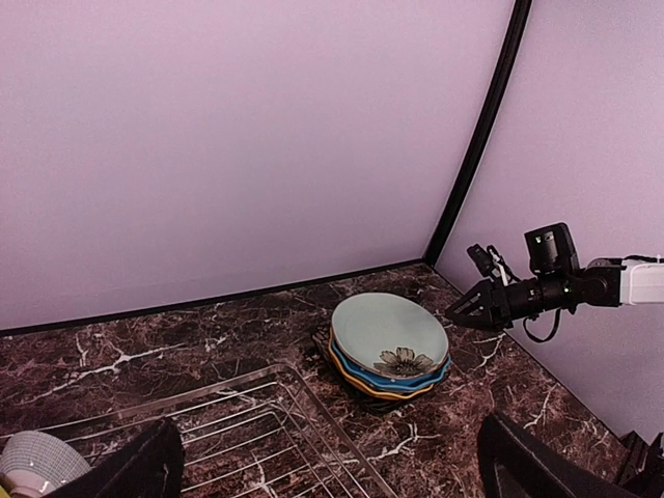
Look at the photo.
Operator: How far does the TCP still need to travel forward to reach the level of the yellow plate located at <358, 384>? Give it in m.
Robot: 0.307 meters
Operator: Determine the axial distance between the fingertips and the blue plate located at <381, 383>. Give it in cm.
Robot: 29.6 centimeters
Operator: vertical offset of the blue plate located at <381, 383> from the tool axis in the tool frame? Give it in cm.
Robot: down by 27.7 centimeters
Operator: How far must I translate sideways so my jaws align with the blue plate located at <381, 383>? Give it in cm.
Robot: right by 7.7 centimeters
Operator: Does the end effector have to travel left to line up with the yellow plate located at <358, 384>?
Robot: no
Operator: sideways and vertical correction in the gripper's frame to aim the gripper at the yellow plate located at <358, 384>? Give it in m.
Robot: right by 0.046 meters, down by 0.289 meters
